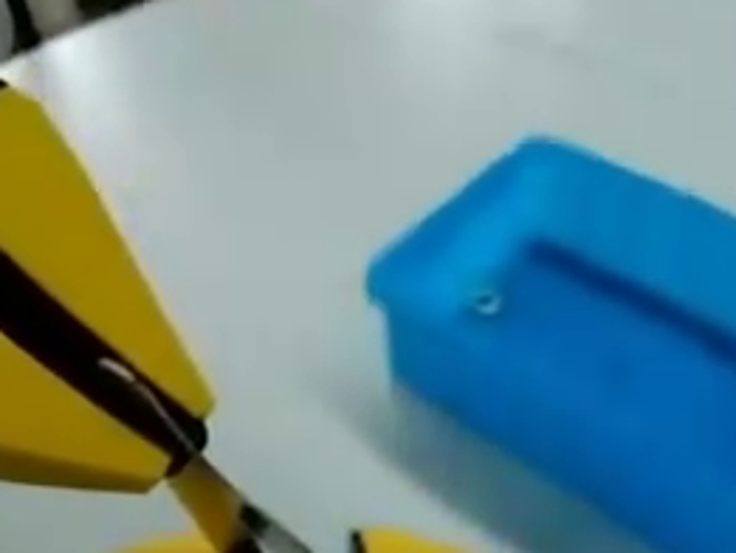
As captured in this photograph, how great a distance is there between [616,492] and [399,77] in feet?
1.168

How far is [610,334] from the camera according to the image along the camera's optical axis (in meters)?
0.242

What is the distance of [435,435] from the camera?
21.7cm

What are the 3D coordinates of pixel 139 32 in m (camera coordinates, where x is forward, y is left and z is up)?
(0.613, 0.259, 0.281)

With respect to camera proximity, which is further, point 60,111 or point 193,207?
point 60,111

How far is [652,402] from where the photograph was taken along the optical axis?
0.215 m

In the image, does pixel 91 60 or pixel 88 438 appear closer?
pixel 88 438

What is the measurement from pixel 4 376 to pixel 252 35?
56.6 centimetres

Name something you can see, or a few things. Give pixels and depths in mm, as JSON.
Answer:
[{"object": "thin metal tweezers", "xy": [258, 551], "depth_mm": 82}, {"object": "container", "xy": [618, 345], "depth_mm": 237}]

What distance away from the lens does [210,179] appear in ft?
1.174

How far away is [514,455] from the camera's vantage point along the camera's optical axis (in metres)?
0.205

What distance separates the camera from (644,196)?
0.235m

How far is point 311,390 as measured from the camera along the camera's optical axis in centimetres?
23.7

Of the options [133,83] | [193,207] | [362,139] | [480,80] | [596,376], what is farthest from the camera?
[133,83]

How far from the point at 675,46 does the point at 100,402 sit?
1.869 feet

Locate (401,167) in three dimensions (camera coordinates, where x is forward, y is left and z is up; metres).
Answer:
(0.351, -0.021, 0.064)

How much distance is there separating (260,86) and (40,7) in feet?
8.182

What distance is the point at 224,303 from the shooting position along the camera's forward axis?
27.6 cm
